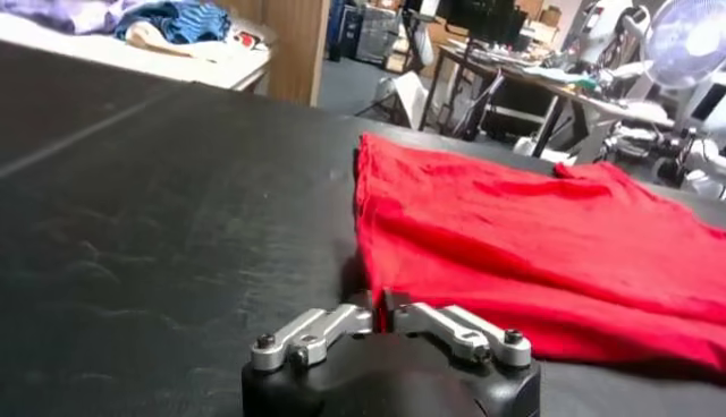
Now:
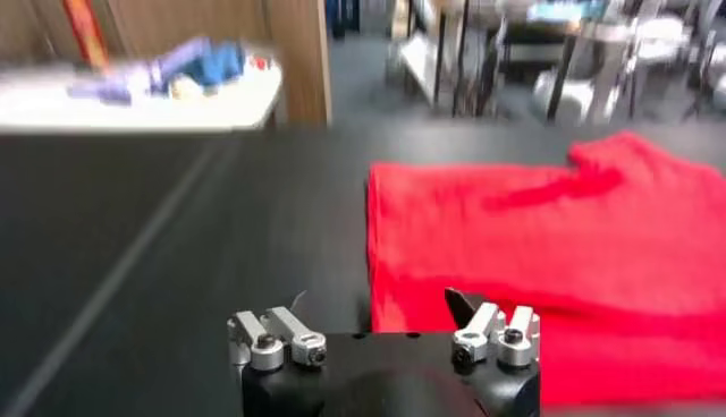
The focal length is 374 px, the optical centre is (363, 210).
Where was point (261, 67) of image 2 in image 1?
[246, 44]
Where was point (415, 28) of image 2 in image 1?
[410, 68]
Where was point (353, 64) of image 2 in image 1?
[344, 85]
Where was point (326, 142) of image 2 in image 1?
[304, 124]
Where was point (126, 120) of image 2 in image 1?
[63, 48]
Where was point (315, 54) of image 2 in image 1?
[311, 45]
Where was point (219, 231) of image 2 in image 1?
[123, 192]
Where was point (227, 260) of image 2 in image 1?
[118, 232]
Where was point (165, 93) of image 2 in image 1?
[121, 36]
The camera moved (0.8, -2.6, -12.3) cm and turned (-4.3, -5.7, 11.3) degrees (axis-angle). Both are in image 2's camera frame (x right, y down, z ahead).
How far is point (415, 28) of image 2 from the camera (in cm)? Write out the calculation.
Same point in image 1: (410, 68)
Lens distortion: small
Corrected for the turn = (410, 68) rotated by (4.3, 5.7, -11.3) degrees = (417, 22)
Parallax in y = 22 − 28 = -6 px, too small to triangulate
Estimated depth ≈ 384.9 cm
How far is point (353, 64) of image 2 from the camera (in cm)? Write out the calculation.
Same point in image 1: (344, 85)
Lens distortion: small
Corrected for the turn = (344, 85) rotated by (4.3, 5.7, -11.3) degrees = (353, 56)
Parallax in y = 56 − 64 = -8 px, too small to triangulate
Estimated depth ≈ 430.6 cm
